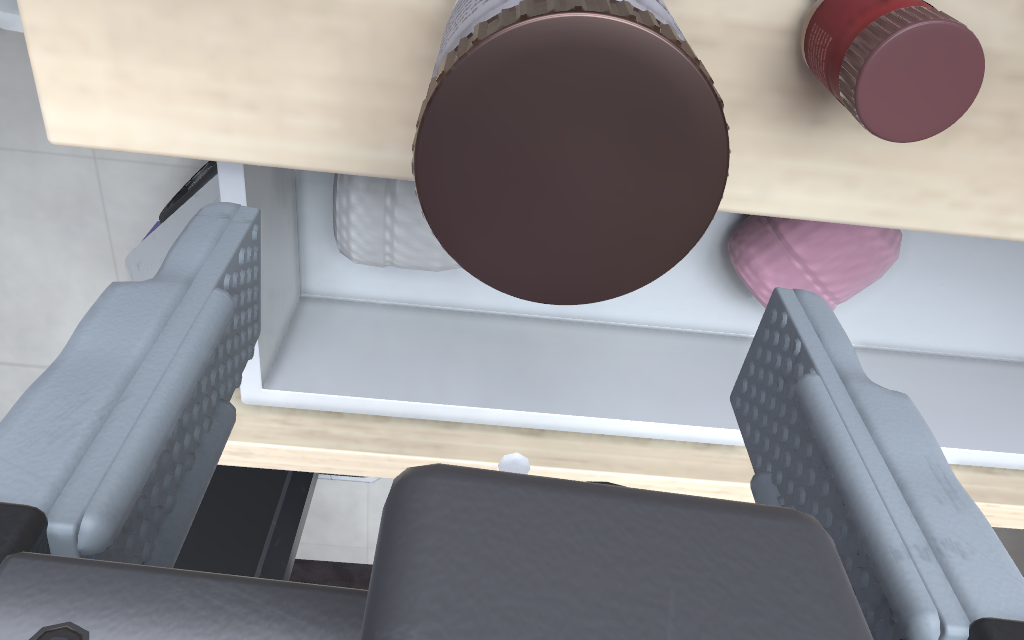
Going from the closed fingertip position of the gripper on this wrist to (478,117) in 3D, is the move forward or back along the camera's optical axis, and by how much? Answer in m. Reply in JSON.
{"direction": "forward", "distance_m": 0.042}

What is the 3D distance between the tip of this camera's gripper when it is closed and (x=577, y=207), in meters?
0.064

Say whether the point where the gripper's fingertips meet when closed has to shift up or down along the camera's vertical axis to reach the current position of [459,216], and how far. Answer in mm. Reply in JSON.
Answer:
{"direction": "up", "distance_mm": 25}

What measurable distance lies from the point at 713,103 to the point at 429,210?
76 millimetres

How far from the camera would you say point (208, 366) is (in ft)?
0.406

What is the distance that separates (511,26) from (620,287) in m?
0.076

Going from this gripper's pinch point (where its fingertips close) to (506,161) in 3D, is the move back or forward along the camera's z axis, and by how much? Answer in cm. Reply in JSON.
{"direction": "forward", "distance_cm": 4.9}

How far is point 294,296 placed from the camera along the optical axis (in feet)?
1.677

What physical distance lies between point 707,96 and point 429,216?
0.249ft

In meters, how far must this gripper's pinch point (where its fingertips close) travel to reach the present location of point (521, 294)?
0.071

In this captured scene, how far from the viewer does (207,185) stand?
100.7 cm

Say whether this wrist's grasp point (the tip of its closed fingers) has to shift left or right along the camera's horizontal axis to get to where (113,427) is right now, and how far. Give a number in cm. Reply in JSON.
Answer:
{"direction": "left", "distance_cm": 4.7}

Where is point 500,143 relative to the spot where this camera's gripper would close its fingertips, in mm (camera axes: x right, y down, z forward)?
(-3, -42, 46)

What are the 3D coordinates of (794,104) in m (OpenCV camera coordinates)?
(0.103, -0.079, 0.300)

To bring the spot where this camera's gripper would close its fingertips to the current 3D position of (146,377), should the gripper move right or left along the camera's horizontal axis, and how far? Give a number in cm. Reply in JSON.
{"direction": "left", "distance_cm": 4.7}

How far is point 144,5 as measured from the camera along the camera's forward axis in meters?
0.283

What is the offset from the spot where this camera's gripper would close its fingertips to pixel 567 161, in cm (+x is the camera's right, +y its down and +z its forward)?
(1.4, -3.8, 4.9)

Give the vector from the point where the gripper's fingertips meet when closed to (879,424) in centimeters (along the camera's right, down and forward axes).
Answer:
(5.4, 1.7, -3.7)

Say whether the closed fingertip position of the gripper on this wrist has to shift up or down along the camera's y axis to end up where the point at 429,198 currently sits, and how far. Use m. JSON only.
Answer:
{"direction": "up", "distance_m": 0.029}

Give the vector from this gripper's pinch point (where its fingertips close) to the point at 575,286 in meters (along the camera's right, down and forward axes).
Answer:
(0.017, -0.007, 0.069)
